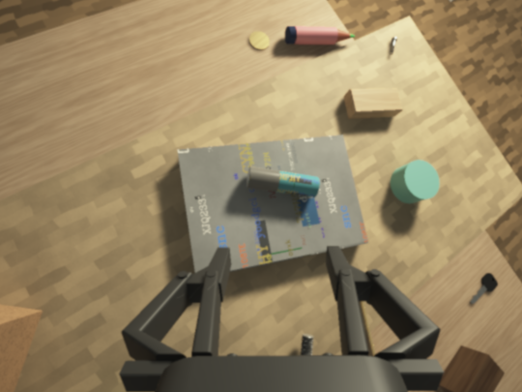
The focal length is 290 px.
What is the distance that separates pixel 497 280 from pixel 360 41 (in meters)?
0.351

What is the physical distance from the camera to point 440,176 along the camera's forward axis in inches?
14.11

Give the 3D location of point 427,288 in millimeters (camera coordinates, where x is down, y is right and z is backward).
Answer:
(108, 195, -322)

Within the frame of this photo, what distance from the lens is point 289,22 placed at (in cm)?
36.3

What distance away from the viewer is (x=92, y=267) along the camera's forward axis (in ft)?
0.858

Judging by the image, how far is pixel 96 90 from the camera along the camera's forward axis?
0.297 metres

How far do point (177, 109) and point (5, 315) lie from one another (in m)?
0.225

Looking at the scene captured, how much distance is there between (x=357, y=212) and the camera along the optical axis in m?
0.304

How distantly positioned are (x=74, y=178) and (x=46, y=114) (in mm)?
70

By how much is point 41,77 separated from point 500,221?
1.556 metres

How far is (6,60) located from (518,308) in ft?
2.064

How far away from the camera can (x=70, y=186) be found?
0.273 meters

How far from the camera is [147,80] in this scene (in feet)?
1.017

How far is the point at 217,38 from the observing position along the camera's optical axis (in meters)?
0.337

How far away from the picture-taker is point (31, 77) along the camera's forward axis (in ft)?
0.944

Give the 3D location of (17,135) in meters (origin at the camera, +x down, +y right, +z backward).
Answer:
(-0.056, -0.223, -0.274)

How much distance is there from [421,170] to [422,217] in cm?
6.0

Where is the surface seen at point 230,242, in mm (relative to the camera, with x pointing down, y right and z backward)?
(44, -28, -271)
